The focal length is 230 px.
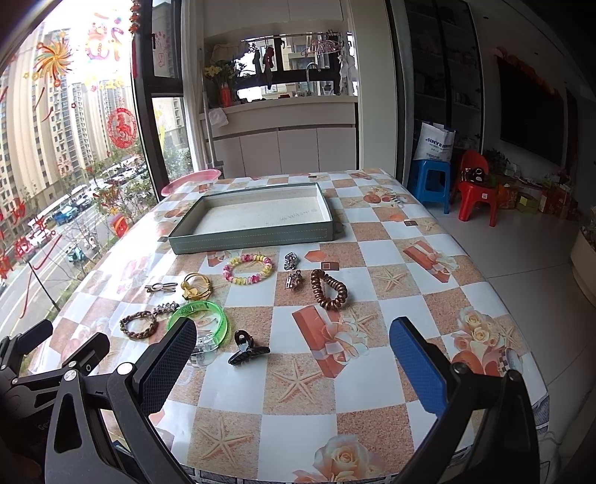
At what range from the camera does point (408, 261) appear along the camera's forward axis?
315 millimetres

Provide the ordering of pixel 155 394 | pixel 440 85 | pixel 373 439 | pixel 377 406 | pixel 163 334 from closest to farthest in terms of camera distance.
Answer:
pixel 155 394 → pixel 373 439 → pixel 377 406 → pixel 163 334 → pixel 440 85

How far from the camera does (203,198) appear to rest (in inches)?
21.16

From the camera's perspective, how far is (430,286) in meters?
0.27

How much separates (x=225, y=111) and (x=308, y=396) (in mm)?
1770

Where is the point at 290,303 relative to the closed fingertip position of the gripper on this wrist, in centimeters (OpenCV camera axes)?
(-0.3, 2.4, 14.6)

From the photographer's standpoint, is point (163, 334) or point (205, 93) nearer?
point (163, 334)

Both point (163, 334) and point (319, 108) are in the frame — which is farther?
point (319, 108)

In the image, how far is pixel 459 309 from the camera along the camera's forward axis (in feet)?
0.74

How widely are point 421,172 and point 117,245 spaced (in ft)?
6.11

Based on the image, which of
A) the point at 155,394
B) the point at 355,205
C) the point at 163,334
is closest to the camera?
the point at 155,394

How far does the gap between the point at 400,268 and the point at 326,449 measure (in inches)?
10.09

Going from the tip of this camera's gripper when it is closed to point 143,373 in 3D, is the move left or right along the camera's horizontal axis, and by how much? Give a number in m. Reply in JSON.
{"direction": "left", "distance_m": 0.055}

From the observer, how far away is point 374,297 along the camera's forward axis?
26.8 cm

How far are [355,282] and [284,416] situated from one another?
7.55 inches

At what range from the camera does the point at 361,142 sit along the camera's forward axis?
4.687 feet

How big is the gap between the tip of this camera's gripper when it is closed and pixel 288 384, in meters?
0.10

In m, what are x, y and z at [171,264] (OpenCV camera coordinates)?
(-0.212, 0.018, 0.365)

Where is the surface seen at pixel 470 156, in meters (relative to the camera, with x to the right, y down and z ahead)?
(1.559, -0.853, 1.408)

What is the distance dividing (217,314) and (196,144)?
1.70m

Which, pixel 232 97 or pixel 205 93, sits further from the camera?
pixel 232 97

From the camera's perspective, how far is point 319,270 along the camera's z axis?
289mm

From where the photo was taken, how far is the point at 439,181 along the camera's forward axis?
5.073 feet

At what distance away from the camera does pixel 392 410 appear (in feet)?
0.50

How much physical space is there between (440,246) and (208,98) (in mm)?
1821

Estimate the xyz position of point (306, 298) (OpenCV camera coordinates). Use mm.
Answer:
(18, 55, 281)

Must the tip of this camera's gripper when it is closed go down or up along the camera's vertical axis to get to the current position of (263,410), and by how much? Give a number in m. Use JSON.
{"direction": "down", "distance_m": 0.102}
